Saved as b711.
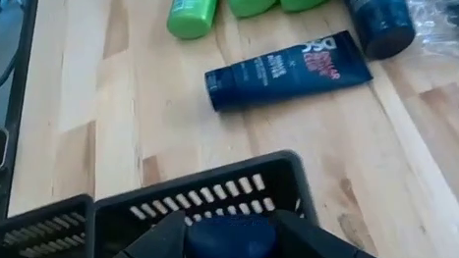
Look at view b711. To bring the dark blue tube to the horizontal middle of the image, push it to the left.
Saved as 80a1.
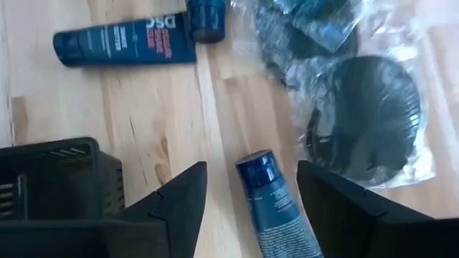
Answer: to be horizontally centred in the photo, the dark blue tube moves right.
